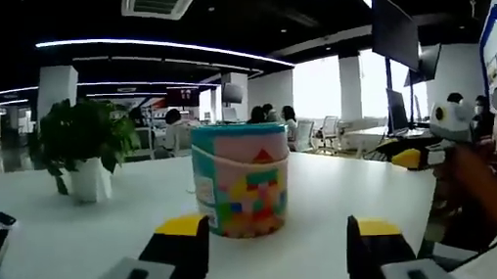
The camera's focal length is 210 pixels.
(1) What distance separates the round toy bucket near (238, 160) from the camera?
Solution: 32.5 centimetres.
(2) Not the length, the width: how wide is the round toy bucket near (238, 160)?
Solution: 16.9 centimetres.
